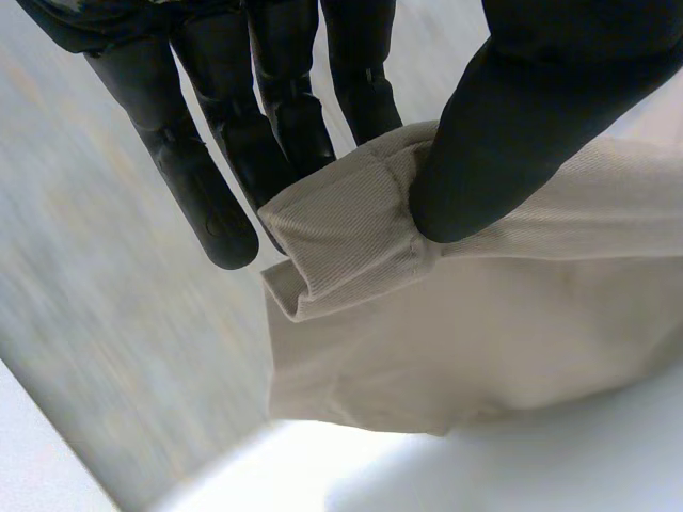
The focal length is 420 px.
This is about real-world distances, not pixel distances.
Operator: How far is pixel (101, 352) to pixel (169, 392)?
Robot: 10.6 centimeters
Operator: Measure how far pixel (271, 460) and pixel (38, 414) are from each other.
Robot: 31.7 centimeters
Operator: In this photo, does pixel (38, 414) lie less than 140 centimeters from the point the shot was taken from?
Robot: yes
